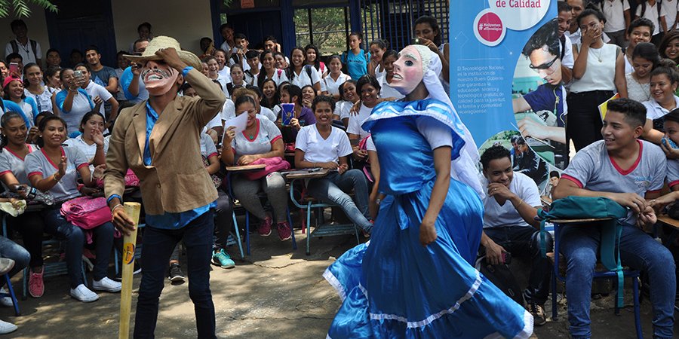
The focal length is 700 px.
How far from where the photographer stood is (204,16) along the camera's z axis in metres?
12.9

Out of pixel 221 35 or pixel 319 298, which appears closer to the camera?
pixel 319 298

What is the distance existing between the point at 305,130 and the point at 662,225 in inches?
146

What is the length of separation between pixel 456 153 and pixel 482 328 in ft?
3.26

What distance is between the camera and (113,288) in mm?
6008

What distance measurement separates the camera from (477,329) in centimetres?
389

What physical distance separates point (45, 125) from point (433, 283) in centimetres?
401

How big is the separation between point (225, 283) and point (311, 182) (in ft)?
4.94

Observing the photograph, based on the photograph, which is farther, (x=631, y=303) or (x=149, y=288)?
(x=631, y=303)

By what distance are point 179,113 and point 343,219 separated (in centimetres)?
369

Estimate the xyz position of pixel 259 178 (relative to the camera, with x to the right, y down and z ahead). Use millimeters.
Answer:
(-824, 97, 7160)

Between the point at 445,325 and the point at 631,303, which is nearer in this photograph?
the point at 445,325

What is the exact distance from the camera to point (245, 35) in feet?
44.2

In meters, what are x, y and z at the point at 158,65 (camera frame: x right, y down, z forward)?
(-1.05, -0.61, 4.06)

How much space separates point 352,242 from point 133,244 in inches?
136

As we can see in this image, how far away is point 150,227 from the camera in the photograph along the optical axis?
4.17 meters

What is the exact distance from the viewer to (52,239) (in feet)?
20.6

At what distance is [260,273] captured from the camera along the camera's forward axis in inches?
250

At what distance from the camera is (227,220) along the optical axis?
6.74m

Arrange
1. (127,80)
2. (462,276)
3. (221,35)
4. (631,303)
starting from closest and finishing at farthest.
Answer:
(462,276) < (631,303) < (127,80) < (221,35)

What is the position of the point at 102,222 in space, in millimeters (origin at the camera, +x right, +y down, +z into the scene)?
(-2089, 468, 6145)

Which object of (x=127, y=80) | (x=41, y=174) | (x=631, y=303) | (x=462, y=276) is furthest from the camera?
(x=127, y=80)

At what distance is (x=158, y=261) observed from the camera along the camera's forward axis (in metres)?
4.09
